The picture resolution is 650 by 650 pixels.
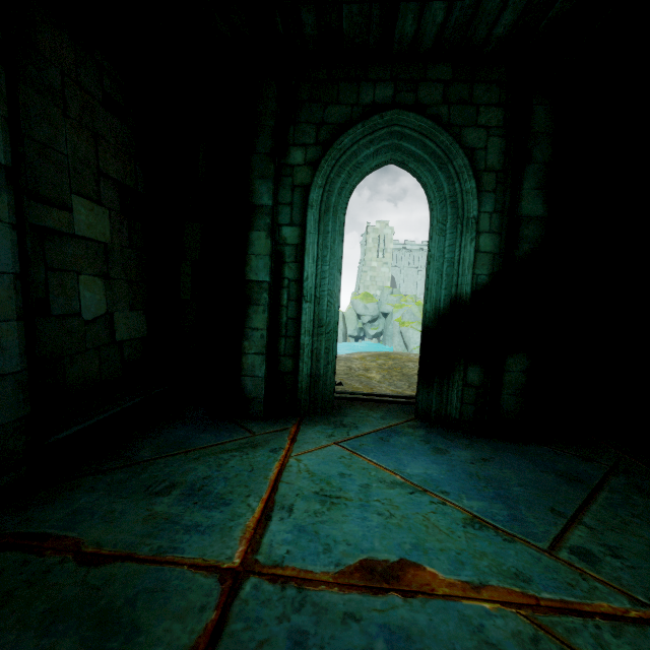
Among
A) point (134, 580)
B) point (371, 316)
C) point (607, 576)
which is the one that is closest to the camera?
point (134, 580)

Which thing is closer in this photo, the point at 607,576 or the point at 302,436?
the point at 607,576

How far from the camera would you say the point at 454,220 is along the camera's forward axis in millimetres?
4617

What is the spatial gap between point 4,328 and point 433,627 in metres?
3.70

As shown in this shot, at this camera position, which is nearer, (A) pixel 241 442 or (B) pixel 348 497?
(B) pixel 348 497

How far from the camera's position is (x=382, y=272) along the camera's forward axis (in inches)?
2307

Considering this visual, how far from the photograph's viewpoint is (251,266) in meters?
4.59

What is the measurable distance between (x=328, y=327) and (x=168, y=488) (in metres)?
2.89

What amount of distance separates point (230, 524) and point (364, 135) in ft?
15.8

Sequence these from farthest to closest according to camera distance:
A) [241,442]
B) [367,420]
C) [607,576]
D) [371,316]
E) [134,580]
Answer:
[371,316], [367,420], [241,442], [607,576], [134,580]

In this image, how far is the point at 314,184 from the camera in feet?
14.9

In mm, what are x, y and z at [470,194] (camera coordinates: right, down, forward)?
(1990, -1782, 4438)

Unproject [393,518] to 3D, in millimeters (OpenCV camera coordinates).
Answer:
(560, 1581, 2656)

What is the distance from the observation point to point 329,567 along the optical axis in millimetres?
2135

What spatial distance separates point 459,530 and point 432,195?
419 centimetres

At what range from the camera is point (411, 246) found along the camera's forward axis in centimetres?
7081

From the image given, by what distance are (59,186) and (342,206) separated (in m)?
3.51

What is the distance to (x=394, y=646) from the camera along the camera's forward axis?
1666 millimetres

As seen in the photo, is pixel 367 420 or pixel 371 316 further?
pixel 371 316

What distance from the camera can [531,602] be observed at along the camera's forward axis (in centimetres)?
196

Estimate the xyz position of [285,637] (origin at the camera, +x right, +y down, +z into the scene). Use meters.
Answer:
(-0.20, 1.62, 1.68)

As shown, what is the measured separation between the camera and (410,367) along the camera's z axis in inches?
557

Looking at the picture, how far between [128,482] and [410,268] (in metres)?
72.6
